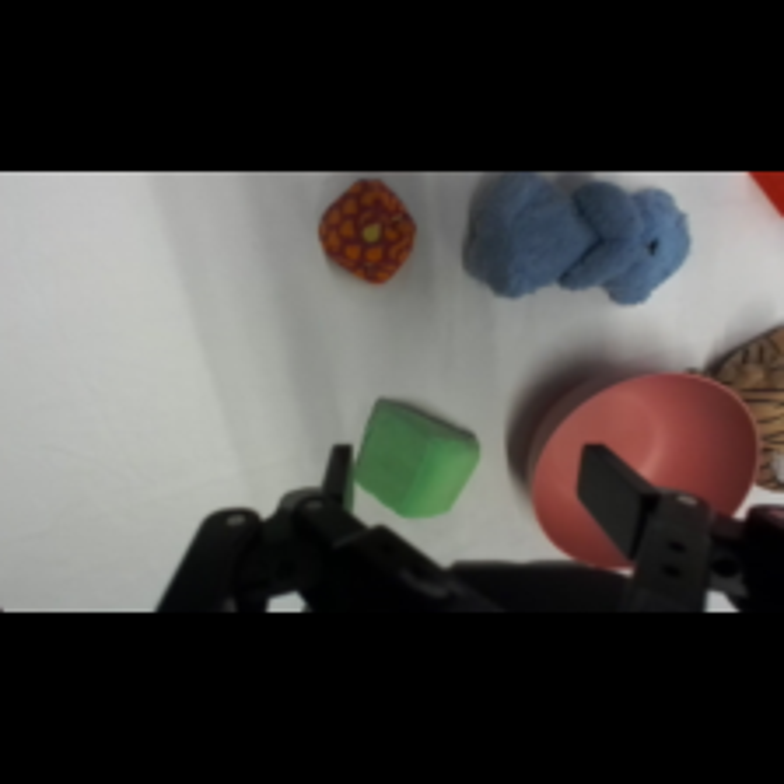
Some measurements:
What's the minimum gripper opening that fits around the green block in mm? A rough figure will do. Tell me briefly. The green block is roughly 92mm across.
